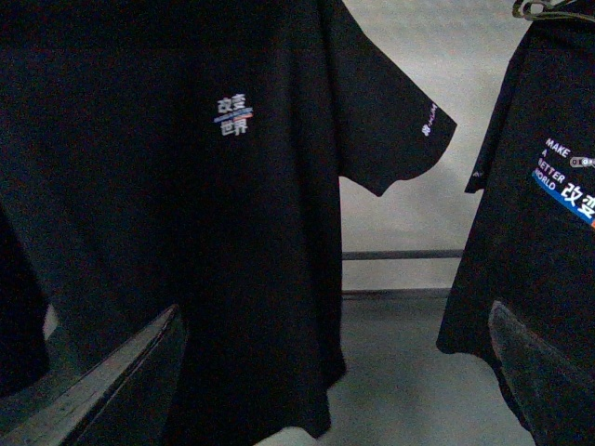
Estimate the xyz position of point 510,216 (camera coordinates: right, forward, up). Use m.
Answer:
(0.403, 0.696, 0.020)

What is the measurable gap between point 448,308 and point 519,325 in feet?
2.802

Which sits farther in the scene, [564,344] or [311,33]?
[311,33]

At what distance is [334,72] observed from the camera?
1.250ft

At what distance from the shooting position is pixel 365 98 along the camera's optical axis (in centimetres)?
39.0

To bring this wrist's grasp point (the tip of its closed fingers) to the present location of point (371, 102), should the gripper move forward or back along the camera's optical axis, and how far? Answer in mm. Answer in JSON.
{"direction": "forward", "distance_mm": 292}

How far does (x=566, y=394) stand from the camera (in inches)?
2.93

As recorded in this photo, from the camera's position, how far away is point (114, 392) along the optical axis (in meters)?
0.069

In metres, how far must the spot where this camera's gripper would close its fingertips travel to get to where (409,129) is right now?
0.349

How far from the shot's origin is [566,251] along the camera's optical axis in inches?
23.50

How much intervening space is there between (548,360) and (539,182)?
2.199 ft

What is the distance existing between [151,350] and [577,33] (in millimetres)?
702

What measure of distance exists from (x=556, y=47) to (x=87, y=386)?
0.737 meters

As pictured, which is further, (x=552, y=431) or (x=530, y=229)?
(x=530, y=229)

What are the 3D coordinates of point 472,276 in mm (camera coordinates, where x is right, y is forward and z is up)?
(375, 790, -105)

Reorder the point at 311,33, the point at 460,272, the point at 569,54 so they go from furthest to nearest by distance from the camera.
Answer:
the point at 460,272
the point at 569,54
the point at 311,33

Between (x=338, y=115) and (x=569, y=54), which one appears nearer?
(x=338, y=115)

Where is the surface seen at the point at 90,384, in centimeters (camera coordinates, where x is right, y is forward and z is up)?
(-4.0, 7.1, -3.1)

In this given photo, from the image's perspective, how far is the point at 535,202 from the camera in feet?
2.118

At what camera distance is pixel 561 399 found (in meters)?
0.076

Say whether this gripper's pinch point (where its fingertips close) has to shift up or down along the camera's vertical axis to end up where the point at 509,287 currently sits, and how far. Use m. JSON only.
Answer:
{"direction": "down", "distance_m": 0.097}

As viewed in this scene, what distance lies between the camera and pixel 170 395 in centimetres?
9.0

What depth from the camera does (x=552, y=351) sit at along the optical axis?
0.252 ft

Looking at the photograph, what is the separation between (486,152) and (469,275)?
278mm

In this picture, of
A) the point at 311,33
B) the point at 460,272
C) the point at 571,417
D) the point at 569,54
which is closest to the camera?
the point at 571,417

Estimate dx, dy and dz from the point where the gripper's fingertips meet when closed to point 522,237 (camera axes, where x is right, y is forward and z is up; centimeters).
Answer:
(41.1, 58.4, 0.4)

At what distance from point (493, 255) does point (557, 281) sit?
0.448ft
